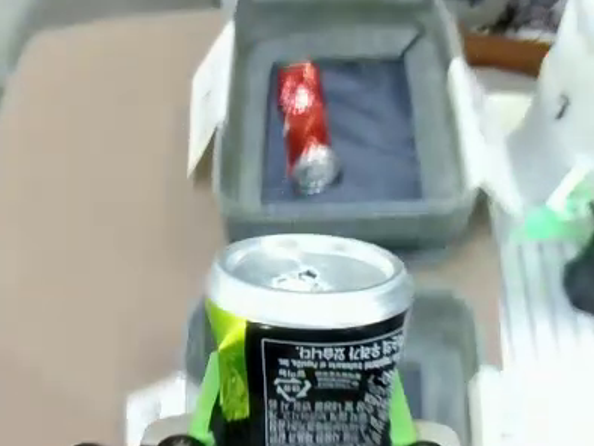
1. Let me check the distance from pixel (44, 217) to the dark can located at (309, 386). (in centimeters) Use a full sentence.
The actual distance between pixel (44, 217) and the dark can located at (309, 386) is close to 53.2 centimeters.
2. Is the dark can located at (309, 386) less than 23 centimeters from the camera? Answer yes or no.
Yes.
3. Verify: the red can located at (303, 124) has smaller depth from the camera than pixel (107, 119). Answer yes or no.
Yes.
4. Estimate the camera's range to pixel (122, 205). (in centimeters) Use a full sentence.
From where the picture was taken, pixel (122, 205) is about 56.1 centimeters away.
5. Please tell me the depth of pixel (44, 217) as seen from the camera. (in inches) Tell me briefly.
Looking through the camera, pixel (44, 217) is about 22.1 inches away.
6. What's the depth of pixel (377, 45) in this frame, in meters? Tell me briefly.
The distance from the camera to pixel (377, 45) is 0.616 meters.
